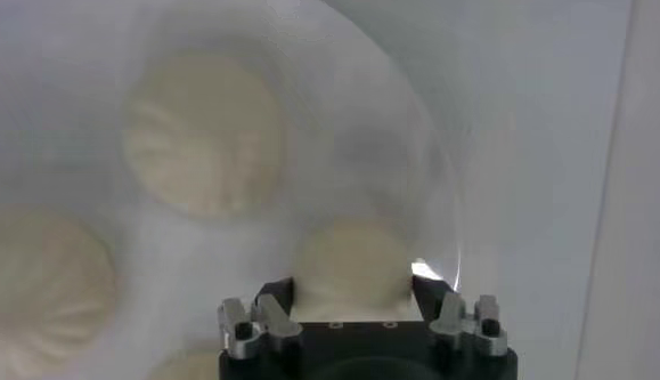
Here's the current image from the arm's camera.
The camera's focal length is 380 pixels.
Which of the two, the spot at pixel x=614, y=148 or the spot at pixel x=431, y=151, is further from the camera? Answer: spot at pixel x=614, y=148
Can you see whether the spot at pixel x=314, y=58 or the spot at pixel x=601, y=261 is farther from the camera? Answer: spot at pixel x=601, y=261
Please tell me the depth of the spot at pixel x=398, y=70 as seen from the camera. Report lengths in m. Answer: 0.24
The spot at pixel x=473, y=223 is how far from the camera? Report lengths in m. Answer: 0.27
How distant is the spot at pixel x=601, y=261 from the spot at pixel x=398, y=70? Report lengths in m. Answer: 0.24
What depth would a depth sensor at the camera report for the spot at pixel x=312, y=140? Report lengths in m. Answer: 0.22
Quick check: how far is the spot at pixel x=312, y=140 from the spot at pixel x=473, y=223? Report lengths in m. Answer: 0.13
